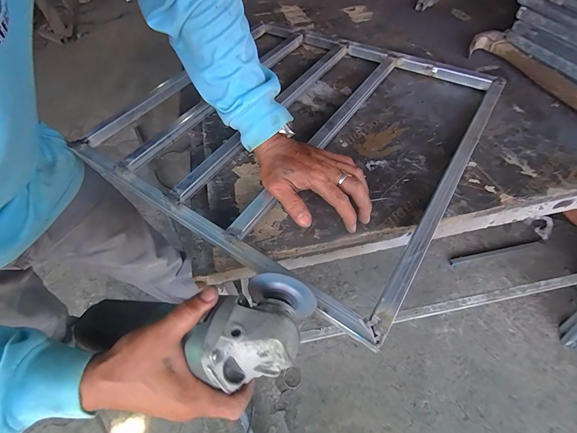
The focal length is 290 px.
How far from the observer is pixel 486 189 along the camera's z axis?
0.42m

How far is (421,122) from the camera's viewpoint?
0.51m

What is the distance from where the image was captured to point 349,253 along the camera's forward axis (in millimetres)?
417

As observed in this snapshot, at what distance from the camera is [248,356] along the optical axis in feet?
0.82

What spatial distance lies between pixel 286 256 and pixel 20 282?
1.503 feet

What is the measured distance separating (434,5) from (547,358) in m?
1.09

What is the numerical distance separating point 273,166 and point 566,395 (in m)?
1.13

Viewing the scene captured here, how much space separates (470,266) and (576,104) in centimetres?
78.3

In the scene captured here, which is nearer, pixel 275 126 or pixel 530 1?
pixel 275 126

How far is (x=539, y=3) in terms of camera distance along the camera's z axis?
1.740ft

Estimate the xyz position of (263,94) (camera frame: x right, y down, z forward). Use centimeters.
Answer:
(-3.2, -15.6, 36.9)

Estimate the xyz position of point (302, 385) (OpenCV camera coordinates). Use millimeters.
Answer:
(42, 533, 928)

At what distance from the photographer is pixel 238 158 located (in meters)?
0.47

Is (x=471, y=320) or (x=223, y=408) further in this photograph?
(x=471, y=320)

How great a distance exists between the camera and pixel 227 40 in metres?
0.34

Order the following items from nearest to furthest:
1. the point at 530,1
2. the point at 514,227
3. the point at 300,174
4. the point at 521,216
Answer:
1. the point at 300,174
2. the point at 521,216
3. the point at 530,1
4. the point at 514,227

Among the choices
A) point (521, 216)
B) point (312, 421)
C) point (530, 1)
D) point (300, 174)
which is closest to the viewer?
point (300, 174)

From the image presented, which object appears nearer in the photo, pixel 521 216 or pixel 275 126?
pixel 275 126

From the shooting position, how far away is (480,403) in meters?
0.89

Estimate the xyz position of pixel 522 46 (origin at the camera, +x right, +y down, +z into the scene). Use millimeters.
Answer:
(460, -336, 582)

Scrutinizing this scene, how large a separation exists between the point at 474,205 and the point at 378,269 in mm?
811

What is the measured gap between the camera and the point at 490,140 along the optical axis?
473 millimetres

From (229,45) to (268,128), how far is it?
0.11 m
